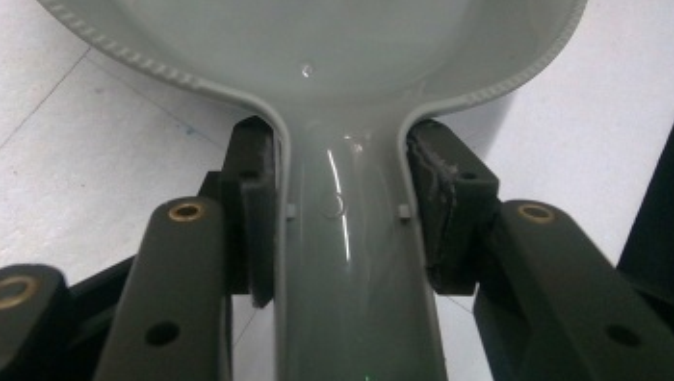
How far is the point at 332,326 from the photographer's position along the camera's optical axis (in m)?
0.081

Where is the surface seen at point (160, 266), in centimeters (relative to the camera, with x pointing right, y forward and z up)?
(-2.6, 6.0, -1.1)

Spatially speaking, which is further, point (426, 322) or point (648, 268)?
point (648, 268)

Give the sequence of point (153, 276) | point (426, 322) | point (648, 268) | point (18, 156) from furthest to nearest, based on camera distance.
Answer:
point (648, 268) > point (18, 156) > point (426, 322) > point (153, 276)

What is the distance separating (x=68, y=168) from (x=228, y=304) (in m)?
0.094

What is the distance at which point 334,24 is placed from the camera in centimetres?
13.5

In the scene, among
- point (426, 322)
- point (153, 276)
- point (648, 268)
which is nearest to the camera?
point (153, 276)

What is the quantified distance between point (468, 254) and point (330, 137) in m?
0.041

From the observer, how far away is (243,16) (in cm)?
12.7

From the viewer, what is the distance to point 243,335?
12.6 centimetres

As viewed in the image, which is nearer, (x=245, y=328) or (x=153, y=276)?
(x=153, y=276)

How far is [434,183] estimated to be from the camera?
0.280 ft

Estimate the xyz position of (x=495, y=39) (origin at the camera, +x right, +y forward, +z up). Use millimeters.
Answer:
(49, 132, 47)

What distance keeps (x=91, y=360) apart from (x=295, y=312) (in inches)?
1.41

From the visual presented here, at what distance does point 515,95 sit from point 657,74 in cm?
7.2

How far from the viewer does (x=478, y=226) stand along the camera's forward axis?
80mm

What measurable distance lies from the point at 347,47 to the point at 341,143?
0.161 ft

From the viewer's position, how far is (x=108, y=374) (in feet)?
0.147

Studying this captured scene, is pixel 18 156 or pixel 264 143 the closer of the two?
pixel 264 143

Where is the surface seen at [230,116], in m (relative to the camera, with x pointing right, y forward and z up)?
(-0.036, 0.139, 0.025)

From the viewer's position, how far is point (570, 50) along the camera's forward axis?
0.178 m

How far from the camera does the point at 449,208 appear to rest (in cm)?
7.9

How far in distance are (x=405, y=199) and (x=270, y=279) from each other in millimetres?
33
